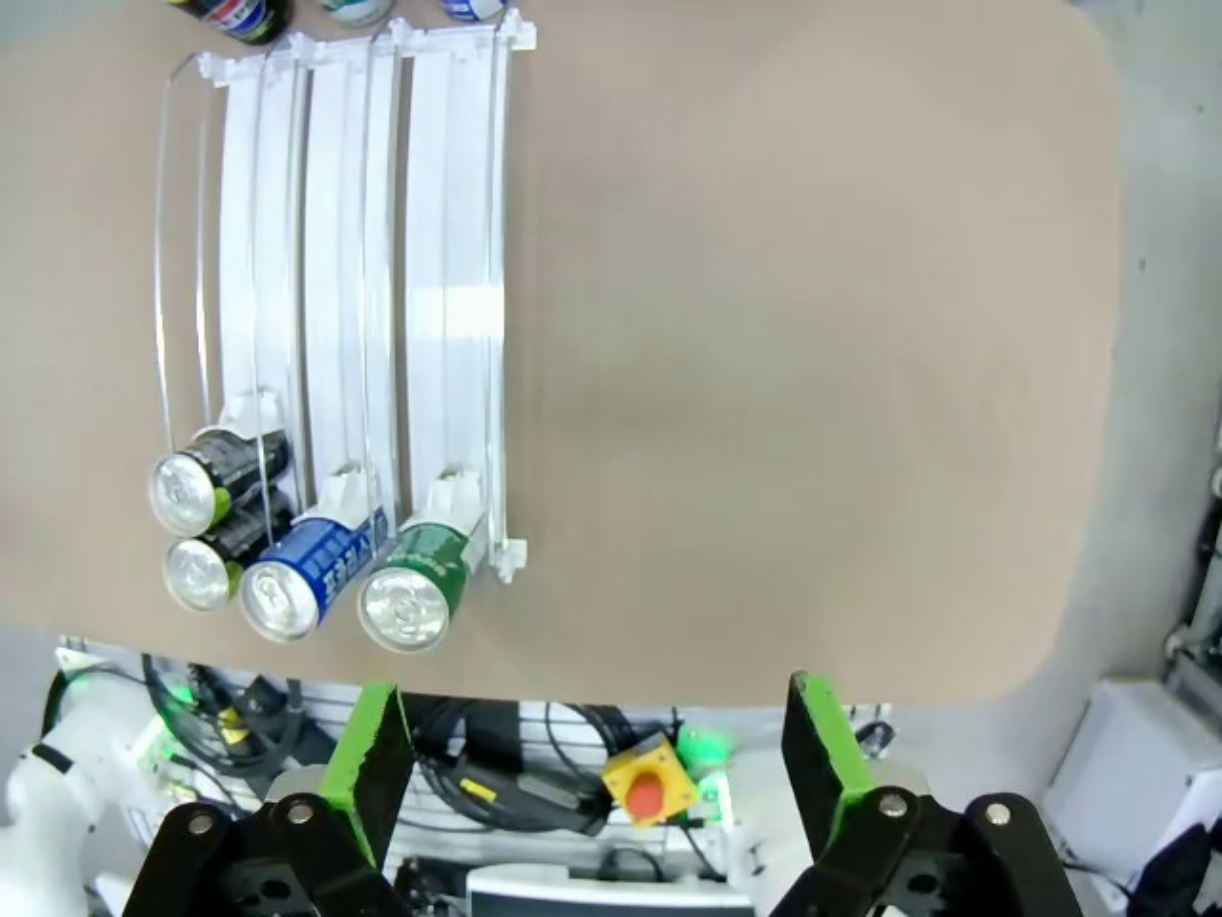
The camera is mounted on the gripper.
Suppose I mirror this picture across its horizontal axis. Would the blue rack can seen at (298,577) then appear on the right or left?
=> left
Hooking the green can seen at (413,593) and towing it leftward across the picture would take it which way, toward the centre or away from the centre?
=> away from the centre
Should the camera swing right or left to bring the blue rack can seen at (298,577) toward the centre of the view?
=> left
